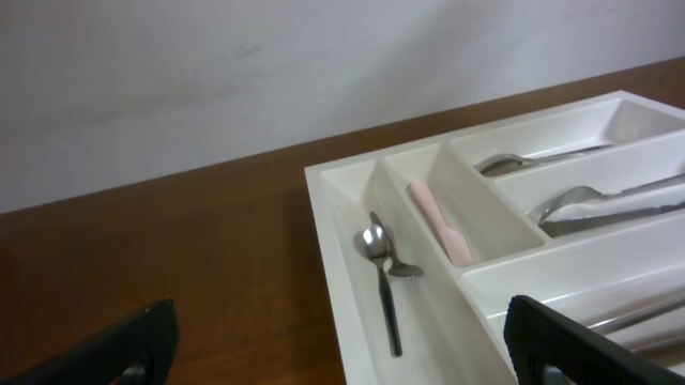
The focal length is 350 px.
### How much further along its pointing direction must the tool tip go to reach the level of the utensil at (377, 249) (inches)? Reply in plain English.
The forward offset of the utensil at (377, 249) from the gripper's fingertips along the approach axis is 8.5 in.

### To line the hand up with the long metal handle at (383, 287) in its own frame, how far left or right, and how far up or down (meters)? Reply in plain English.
In the gripper's own frame, pointing the fingers straight at the long metal handle at (383, 287) calls for a shift of 0.037 m right and 0.145 m down.

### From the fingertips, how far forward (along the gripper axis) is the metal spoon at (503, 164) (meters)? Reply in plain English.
In the gripper's forward direction, the gap from the tips to the metal spoon at (503, 164) measures 0.340 m.

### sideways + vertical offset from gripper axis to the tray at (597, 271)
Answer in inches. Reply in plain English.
The in-plane displacement from the gripper axis to the tray at (597, 271) amounts to 8.0 in right and 4.1 in down.

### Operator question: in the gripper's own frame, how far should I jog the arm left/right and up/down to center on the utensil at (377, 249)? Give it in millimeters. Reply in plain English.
To line the gripper up with the utensil at (377, 249) in its own frame, it should move 34 mm right and 130 mm down.

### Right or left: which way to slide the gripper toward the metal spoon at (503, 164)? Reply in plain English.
To line up with the metal spoon at (503, 164), the gripper must shift right.

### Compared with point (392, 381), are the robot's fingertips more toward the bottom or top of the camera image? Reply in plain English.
The robot's fingertips are nearer the top of the camera image than point (392, 381).

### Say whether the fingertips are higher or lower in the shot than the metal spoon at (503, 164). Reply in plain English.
In the shot, the fingertips appear lower than the metal spoon at (503, 164).

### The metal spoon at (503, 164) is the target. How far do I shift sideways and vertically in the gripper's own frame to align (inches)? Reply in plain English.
The in-plane displacement from the gripper axis to the metal spoon at (503, 164) amounts to 8.0 in right and 3.5 in down.

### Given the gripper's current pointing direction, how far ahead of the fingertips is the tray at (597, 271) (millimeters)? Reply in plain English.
Counting only the direction the gripper points, the tray at (597, 271) is ahead of the jaw tips by 149 mm.

